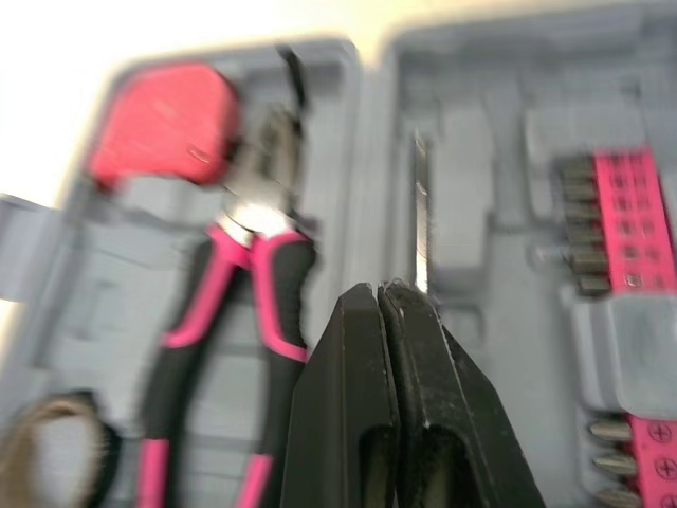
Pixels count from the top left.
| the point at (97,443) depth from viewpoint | 13.1 centimeters |
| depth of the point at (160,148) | 16.8 centimeters |
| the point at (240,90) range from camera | 17.9 centimeters |
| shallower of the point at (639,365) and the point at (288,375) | the point at (639,365) |
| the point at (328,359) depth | 6.7 centimeters |
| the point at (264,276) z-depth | 13.4 centimeters |
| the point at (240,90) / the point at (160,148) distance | 4.2 centimeters |
